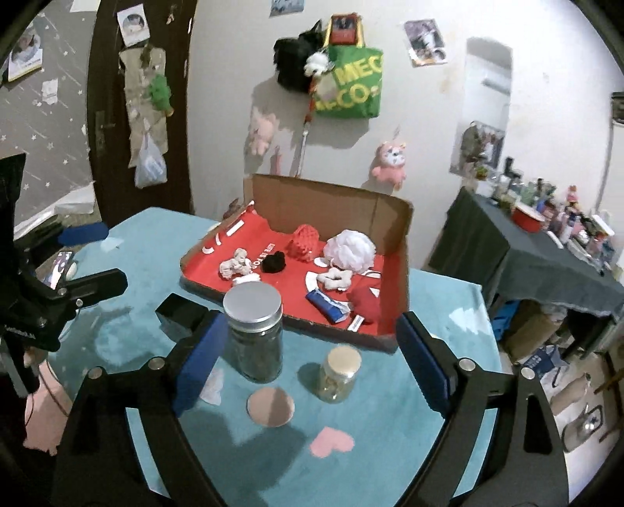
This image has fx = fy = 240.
Between the small jar at (338,374) and the blue pack at (326,306), the one that comes first in depth is the small jar.
Between pixel (124,358) and pixel (451,158), the one that comes first in depth is pixel (124,358).
Between pixel (343,98) and pixel (243,249), the one that comes first in depth is pixel (243,249).
Between pixel (321,53) and pixel (150,388), the one that comes first in depth is pixel (150,388).
From the lens, pixel (145,286) is about 0.374 m away.
